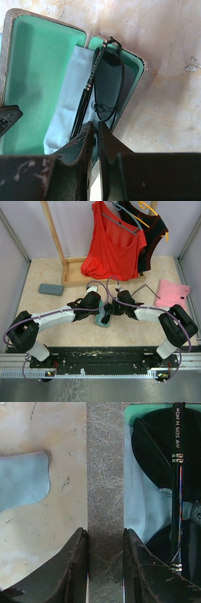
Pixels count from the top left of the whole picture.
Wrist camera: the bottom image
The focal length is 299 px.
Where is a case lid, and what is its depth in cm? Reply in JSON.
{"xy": [105, 452], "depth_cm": 13.1}
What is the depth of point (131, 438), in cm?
20.3
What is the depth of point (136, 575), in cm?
9.0
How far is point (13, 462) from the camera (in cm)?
18.4
